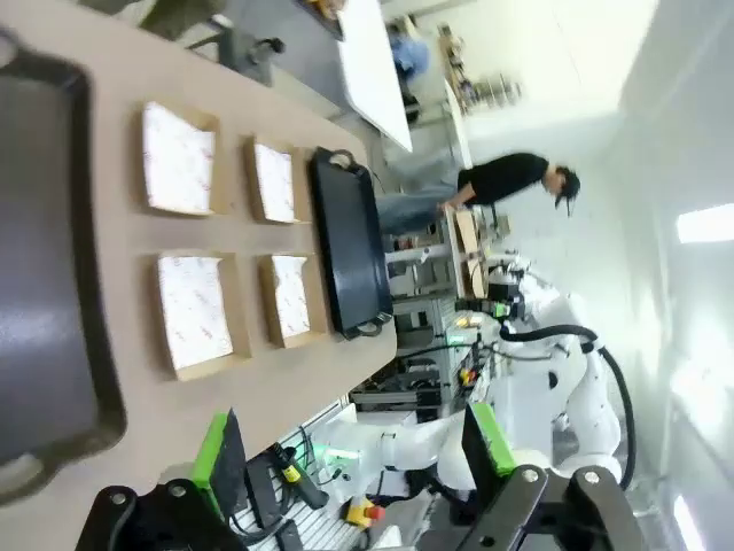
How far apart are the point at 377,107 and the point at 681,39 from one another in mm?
2062

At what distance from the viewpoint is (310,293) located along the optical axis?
73.5cm

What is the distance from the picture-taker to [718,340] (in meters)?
1.969

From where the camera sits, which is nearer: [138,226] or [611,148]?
[138,226]

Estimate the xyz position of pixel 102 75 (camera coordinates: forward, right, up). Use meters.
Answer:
(0.368, -0.304, 0.236)

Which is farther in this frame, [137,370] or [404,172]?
[404,172]

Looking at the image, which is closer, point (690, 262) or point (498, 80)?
point (690, 262)

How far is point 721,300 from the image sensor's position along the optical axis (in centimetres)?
190.7

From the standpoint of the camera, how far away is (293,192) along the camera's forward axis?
2.383 ft

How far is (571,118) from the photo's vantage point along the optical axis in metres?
3.515

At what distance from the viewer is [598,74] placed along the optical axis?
147.22 inches

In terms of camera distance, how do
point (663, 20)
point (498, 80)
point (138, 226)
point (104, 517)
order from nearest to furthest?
point (104, 517) → point (138, 226) → point (663, 20) → point (498, 80)

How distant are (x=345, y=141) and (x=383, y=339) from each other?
49.8 centimetres

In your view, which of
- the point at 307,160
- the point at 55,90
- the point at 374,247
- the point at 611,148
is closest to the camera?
the point at 55,90

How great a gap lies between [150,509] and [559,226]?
4805 millimetres

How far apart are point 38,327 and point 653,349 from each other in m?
4.335

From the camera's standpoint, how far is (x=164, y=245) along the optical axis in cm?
44.8

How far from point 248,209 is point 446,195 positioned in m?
1.858

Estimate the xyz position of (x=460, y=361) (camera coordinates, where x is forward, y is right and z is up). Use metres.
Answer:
(2.504, 0.581, -0.498)

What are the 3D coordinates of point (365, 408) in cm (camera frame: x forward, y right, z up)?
(248.0, -0.9, -78.4)

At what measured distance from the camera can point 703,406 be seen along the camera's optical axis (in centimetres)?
215.0

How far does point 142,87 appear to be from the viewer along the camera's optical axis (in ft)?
1.402

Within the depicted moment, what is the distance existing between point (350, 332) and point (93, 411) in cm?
54.2
